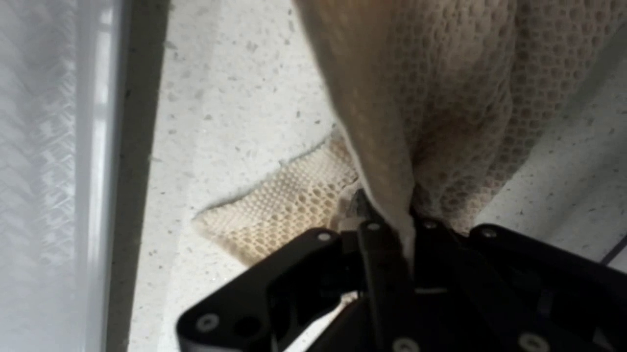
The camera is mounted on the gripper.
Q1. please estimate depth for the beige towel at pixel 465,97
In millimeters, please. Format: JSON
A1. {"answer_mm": 140}

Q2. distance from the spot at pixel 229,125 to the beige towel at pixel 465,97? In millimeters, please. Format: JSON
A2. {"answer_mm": 96}

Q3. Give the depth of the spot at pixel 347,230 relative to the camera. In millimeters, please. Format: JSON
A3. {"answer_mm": 133}

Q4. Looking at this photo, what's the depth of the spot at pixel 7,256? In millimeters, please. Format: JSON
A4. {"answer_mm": 173}

